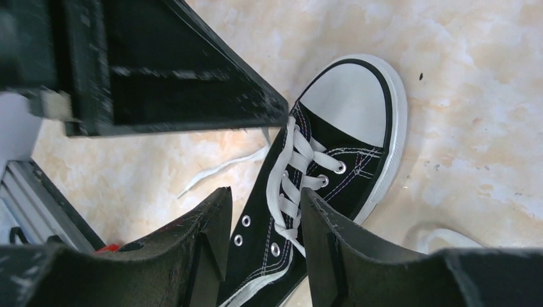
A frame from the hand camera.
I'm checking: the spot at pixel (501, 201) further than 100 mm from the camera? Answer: Yes.
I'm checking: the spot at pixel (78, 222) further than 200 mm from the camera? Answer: Yes.
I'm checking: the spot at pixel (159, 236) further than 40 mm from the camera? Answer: Yes.
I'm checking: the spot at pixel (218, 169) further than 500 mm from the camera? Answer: No.
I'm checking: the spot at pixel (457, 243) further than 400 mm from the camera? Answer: No.
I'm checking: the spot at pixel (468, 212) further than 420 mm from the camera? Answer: No.
